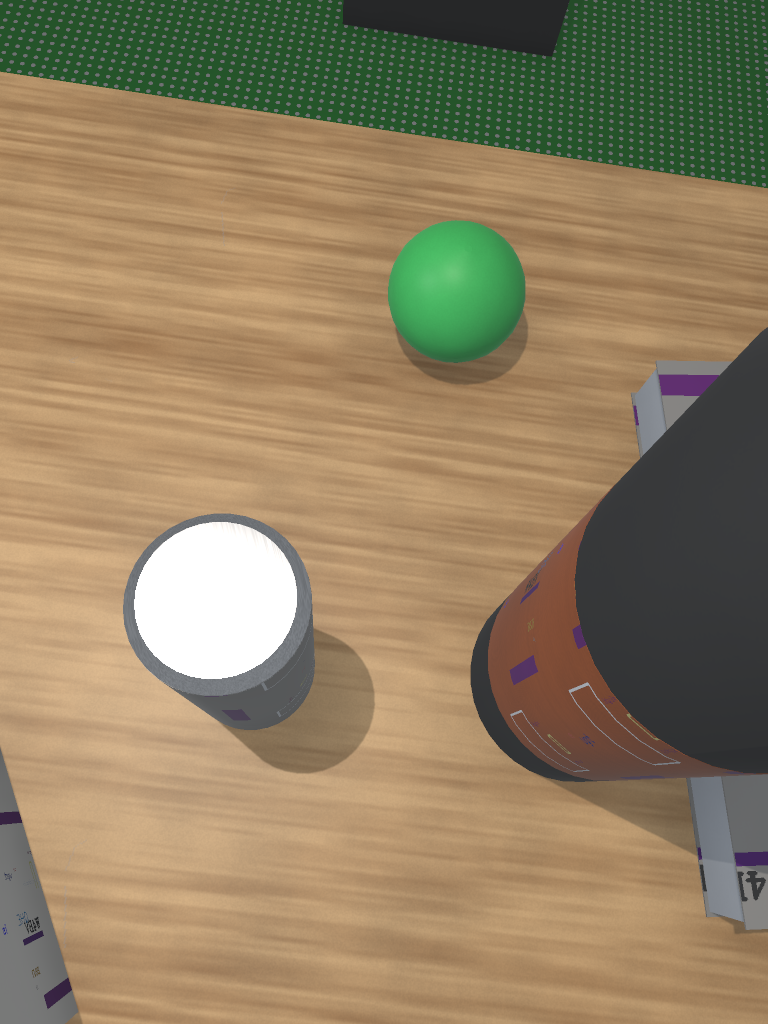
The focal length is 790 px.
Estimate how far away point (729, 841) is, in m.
0.31
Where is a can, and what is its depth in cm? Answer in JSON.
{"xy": [225, 618], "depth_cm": 22.0}
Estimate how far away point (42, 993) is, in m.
0.28
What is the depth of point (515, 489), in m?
0.39
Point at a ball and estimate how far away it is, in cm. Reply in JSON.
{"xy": [456, 291], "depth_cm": 35.0}
